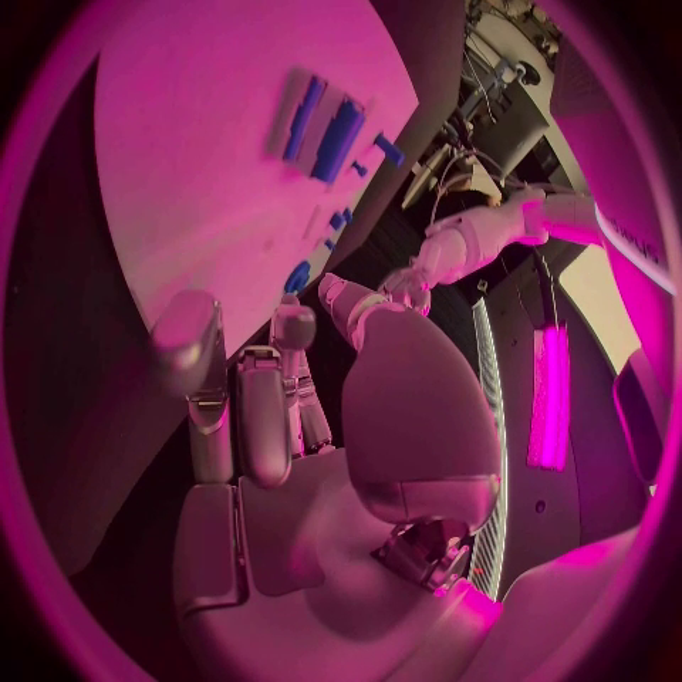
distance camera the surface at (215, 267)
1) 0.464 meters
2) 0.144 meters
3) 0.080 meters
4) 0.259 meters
2
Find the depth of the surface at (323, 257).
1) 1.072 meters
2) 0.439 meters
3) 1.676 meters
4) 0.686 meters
2
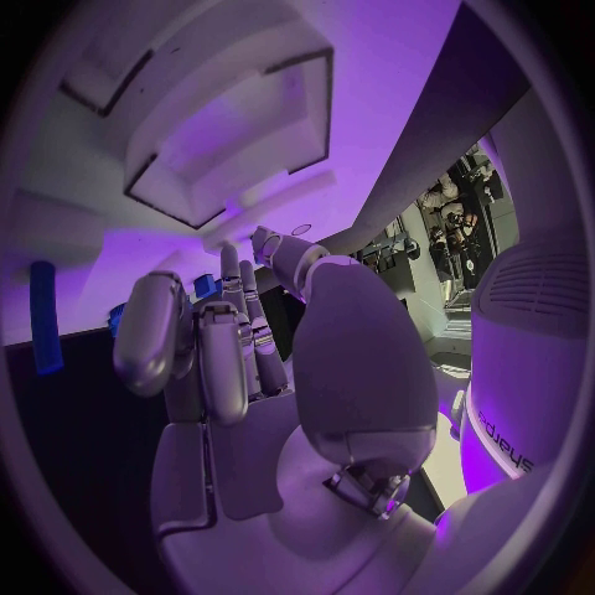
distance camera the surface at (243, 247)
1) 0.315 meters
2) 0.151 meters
2
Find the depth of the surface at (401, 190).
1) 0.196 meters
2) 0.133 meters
1
